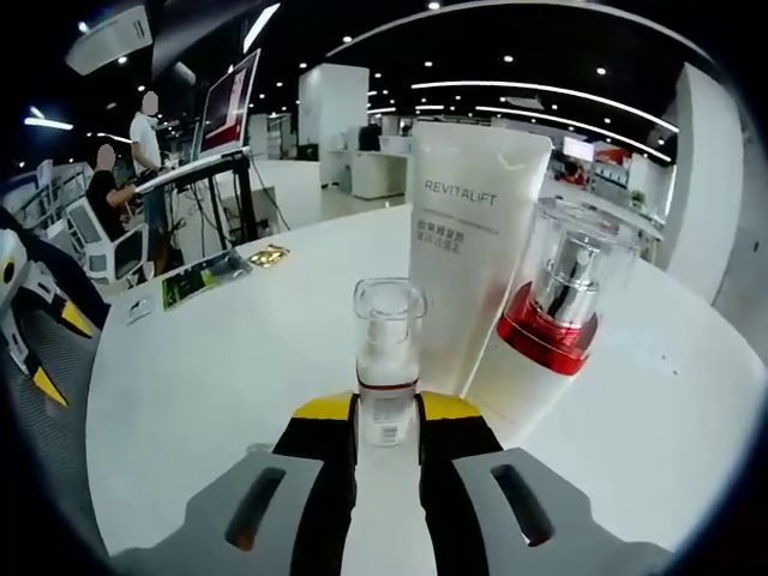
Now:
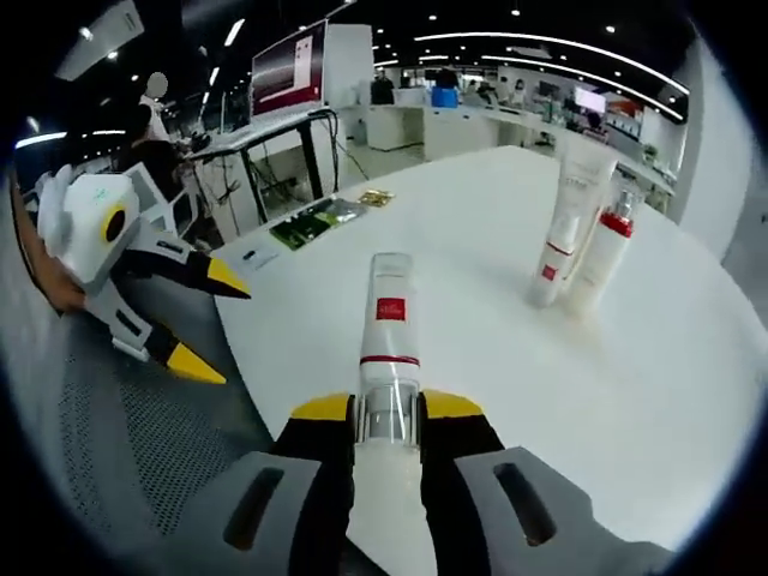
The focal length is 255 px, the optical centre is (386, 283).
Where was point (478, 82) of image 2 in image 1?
hidden
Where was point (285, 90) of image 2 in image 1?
[221, 127]
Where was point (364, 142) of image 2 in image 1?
[348, 189]
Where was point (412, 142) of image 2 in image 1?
[395, 192]
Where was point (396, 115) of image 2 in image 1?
[381, 163]
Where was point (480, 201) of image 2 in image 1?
[394, 262]
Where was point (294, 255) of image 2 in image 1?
[164, 313]
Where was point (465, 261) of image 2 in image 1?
[313, 353]
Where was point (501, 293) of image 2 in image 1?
hidden
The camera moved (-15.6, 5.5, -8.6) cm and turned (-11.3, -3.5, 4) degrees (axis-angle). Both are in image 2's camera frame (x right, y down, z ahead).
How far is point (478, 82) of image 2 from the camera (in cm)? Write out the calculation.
Same point in image 1: hidden, so can't triangulate
Depth by eye ≈ 387.7 cm
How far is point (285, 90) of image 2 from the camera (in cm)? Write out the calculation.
Same point in image 1: (221, 127)
Lens distortion: too large to triangulate
Depth by eye ≈ 46.8 cm
